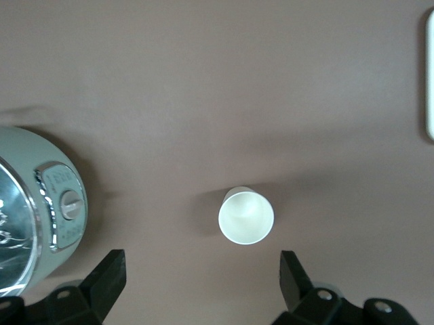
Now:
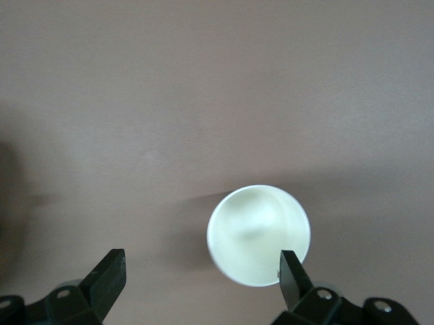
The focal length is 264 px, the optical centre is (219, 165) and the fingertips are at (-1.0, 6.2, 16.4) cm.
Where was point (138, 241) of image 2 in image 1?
[173, 219]
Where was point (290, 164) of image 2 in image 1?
[270, 170]
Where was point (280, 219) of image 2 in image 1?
[260, 212]
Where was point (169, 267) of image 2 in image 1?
[192, 234]
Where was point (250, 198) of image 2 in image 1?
[243, 197]
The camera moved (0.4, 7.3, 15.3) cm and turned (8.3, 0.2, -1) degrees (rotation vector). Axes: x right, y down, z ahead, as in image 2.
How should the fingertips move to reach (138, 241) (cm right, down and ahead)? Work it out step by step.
Same point in image 1: (173, 219)
Lens distortion: small
With the camera's turn undone = (173, 219) rotated by (-8.3, -0.2, 1) degrees = (169, 260)
Disparity in x = 169 - 138 = 31 px
Pixels from centre = 169 - 219 = -50 px
Depth = (focal length × move right - pixels from centre × move ahead) / disparity = (264 × 0.4 - (-50) × 15.3) / 31 = (105.6 - (-765)) / 31 = 870.6 / 31 = 28.1 cm
Right of the camera = (x - centre x) × depth / focal length = (138 - 219) × 28.1 / 264 = -8.6 cm
Down from the camera = (y - centre y) × depth / focal length = (241 - 165) × 28.1 / 264 = 8.1 cm
Offset = (right, down, depth) - fingertips = (-8.6, 8.1, 28.1) - (-1.0, 6.2, 16.4) = (-7.6, 1.9, 11.7) cm
Between the fingers? no
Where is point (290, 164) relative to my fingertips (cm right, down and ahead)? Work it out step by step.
Same point in image 1: (270, 170)
Lens distortion: small
With the camera's turn undone = (270, 170) rotated by (-8.3, -0.2, 1) degrees = (269, 210)
Disparity in y = 210 - 164 = 46 px
Pixels from centre = 210 - 165 = 45 px
Depth = (focal length × move down - pixels from centre × move ahead) / disparity = (264 × 7.3 - 45 × 15.3) / 46 = (1927.2 - 688.5) / 46 = 1238.7 / 46 = 26.9 cm
Right of the camera = (x - centre x) × depth / focal length = (290 - 219) × 26.9 / 264 = 7.2 cm
Down from the camera = (y - centre y) × depth / focal length = (164 - 165) × 26.9 / 264 = -0.1 cm
Offset = (right, down, depth) - fingertips = (7.2, -0.1, 26.9) - (-1.0, 6.2, 16.4) = (8.2, -6.3, 10.5) cm
Between the fingers? no
